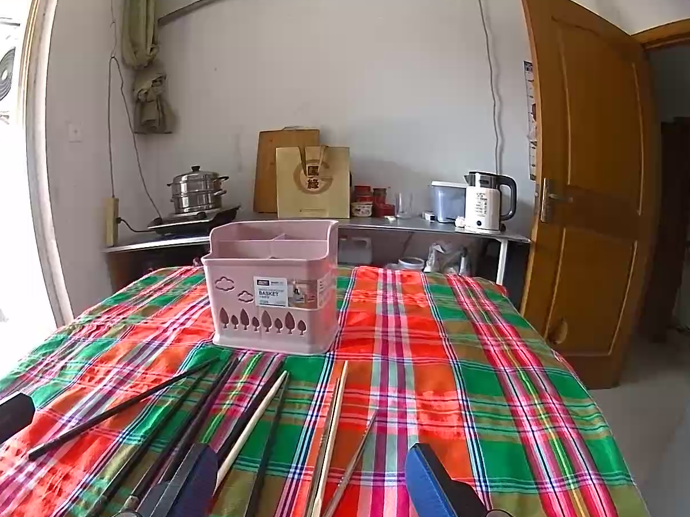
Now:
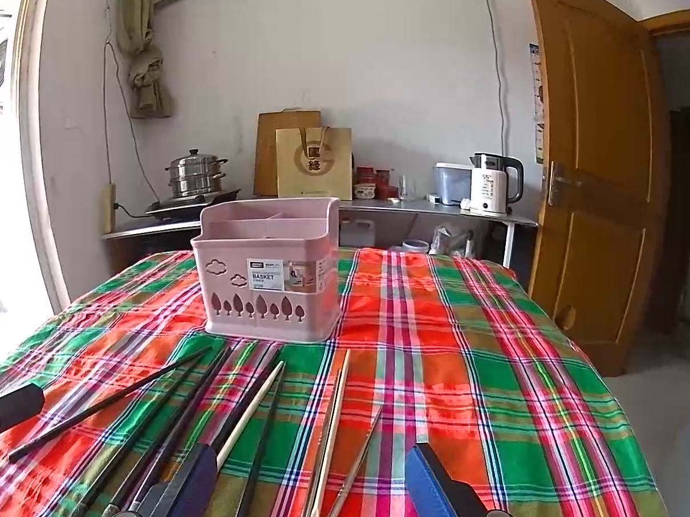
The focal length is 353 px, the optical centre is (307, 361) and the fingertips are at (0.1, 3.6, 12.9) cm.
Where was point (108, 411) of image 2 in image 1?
[123, 414]
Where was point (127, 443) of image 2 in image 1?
[144, 443]
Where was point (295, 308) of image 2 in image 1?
[297, 322]
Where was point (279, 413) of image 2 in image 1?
[284, 416]
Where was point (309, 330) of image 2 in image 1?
[310, 343]
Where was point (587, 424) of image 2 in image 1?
[566, 426]
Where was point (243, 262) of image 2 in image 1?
[250, 280]
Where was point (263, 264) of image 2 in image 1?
[269, 282]
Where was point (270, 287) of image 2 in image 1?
[274, 303]
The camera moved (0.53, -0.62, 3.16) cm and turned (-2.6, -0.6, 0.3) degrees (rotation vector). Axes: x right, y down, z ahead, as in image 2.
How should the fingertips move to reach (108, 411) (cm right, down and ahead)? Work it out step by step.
Match in image 1: (123, 414)
Lens distortion: too large to triangulate
Depth by eye ≈ 27.8 cm
Right of the camera ≈ -18.0 cm
Down from the camera ≈ 4.5 cm
Offset = (right, down, depth) − fingertips = (-18.0, 4.5, 27.8) − (0.1, 3.6, 12.9) = (-18.1, 0.9, 14.9) cm
Between the fingers? no
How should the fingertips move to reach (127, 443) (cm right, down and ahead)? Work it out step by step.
Match in image 1: (144, 443)
Lens distortion: too large to triangulate
Depth by eye ≈ 24.2 cm
Right of the camera ≈ -14.0 cm
Down from the camera ≈ 6.4 cm
Offset = (right, down, depth) − fingertips = (-14.0, 6.4, 24.2) − (0.1, 3.6, 12.9) = (-14.1, 2.8, 11.3) cm
Between the fingers? no
